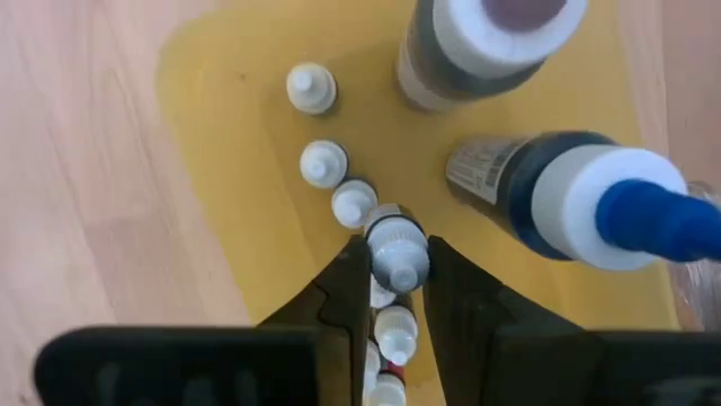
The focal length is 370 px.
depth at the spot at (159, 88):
17.2 cm
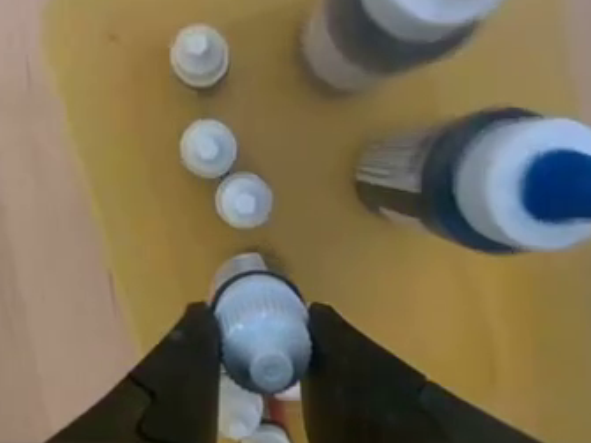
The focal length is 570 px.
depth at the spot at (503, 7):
23.0 cm
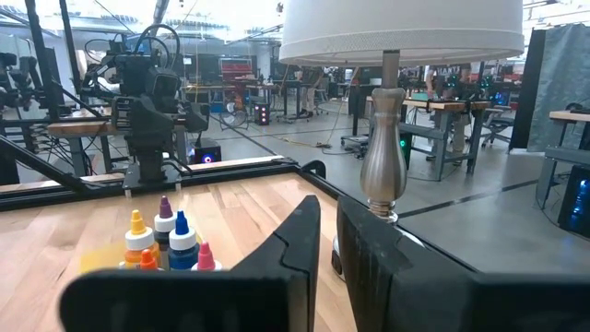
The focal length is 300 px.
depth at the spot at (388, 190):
38.3 cm
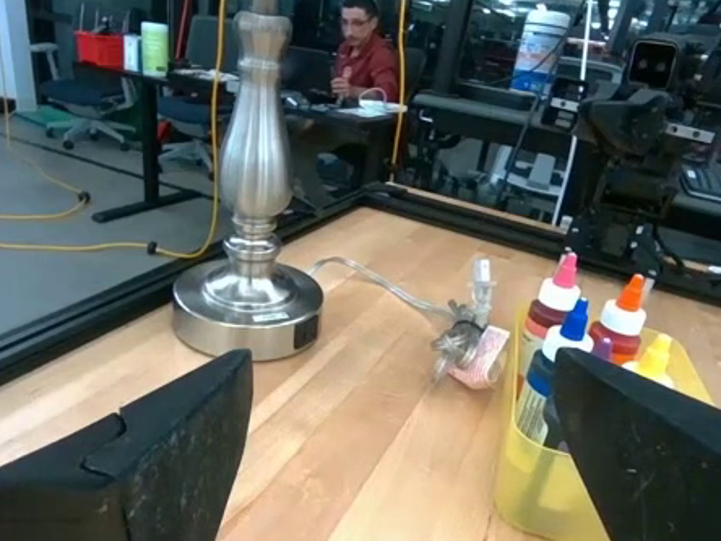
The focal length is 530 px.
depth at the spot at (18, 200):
242.9 cm
